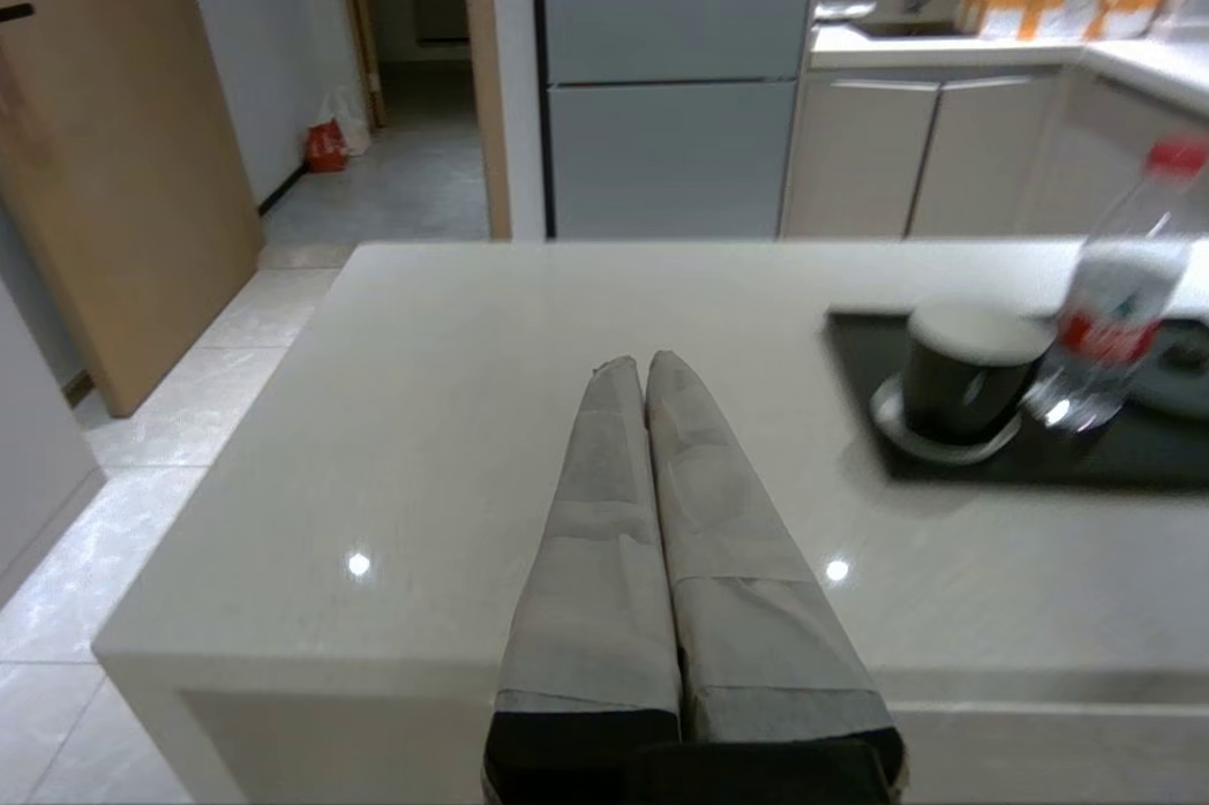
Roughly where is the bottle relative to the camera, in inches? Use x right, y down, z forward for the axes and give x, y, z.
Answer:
(15.3, -4.9, 20.1)
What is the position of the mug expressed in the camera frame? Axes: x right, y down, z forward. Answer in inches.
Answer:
(10.8, -2.1, 19.8)
